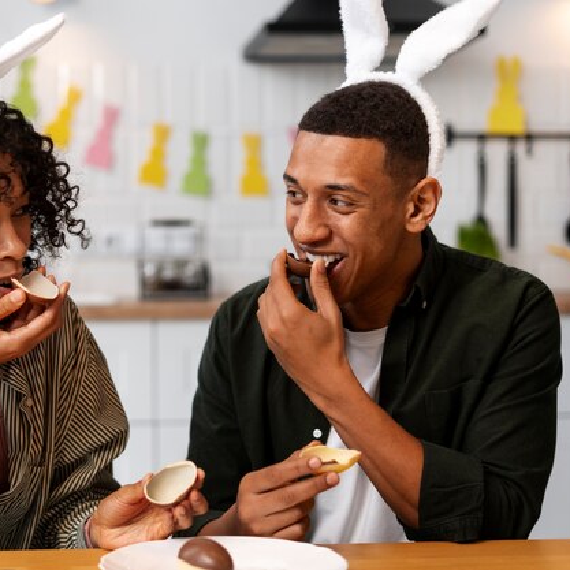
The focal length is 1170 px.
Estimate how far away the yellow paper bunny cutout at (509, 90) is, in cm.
452.7
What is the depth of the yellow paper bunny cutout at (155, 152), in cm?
450.8
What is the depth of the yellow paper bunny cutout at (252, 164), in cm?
451.6
